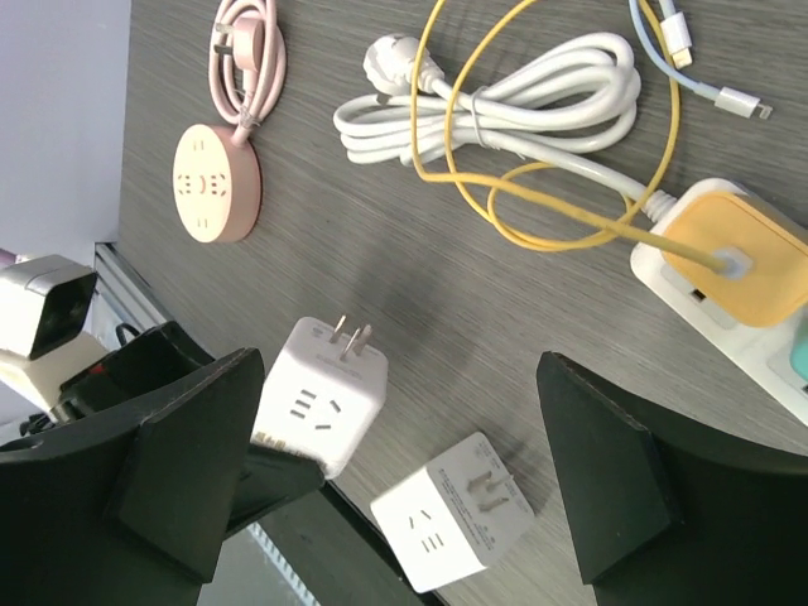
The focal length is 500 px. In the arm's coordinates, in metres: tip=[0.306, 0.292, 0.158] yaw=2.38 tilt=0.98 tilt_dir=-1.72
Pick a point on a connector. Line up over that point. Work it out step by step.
Connector: at (674, 25)
Spot straight below the gripper: (578, 312)
Offset right in the image ≈ 0.040 m
Offset up in the image ≈ 0.126 m
Image right, in the arm's axes = (cos(yaw), sin(yaw)) = (cos(2.38), sin(2.38)) = (-0.724, 0.690)
Image up, in the arm's axes = (-sin(yaw), cos(yaw)) = (-0.690, -0.724)
Move = offset right · image right + offset up · image up = 0.040 · (-0.724, 0.690) + 0.126 · (-0.690, -0.724) = (-0.116, -0.064) m
Target = tip + move = (0.306, 0.292) + (-0.116, -0.064) = (0.190, 0.228) m
Length of the move = √((-0.116)² + (-0.064)²) = 0.132 m
Lined up before the move (within 0.02 m)? 0.132 ≥ 0.02, so no
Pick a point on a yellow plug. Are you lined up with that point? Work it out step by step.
Yellow plug: at (722, 220)
Spot straight below the gripper: (578, 312)
Offset right in the image ≈ 0.072 m
Offset up in the image ≈ 0.044 m
Image right, in the arm's axes = (cos(yaw), sin(yaw)) = (cos(2.38), sin(2.38)) = (-0.724, 0.690)
Image up, in the arm's axes = (-sin(yaw), cos(yaw)) = (-0.690, -0.724)
Move = offset right · image right + offset up · image up = 0.072 · (-0.724, 0.690) + 0.044 · (-0.690, -0.724) = (-0.082, 0.018) m
Target = tip + move = (0.306, 0.292) + (-0.082, 0.018) = (0.224, 0.310) m
Length of the move = √((-0.082)² + 0.018²) = 0.084 m
Lined up (within 0.02 m)? 0.084 ≥ 0.02, so no
